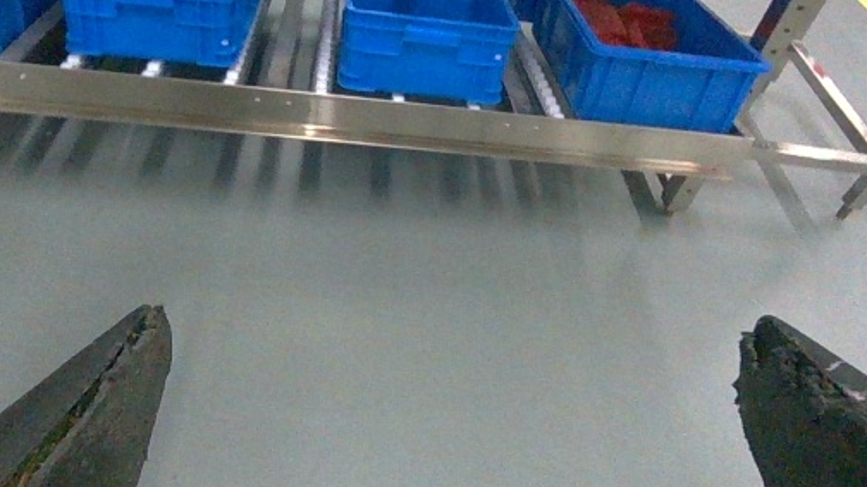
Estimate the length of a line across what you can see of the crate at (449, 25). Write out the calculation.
True size ≈ 31.1 cm
Opposite edges: (345, 15), (516, 32)
Apparent size = √((516 − 345)² + (32 − 15)²) = 172 px
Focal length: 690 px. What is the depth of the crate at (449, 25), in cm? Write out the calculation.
Distance from the camera = focal length × true size ÷ apparent size = 690 × 31.1 ÷ 172 = 124.8 cm
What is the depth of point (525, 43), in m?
1.617
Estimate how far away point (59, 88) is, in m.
1.222
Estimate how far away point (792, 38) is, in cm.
134.8
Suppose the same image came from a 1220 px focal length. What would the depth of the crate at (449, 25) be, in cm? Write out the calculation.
Distance from the camera = focal length × true size ÷ apparent size = 1220 × 31.1 ÷ 172 = 220.6 cm
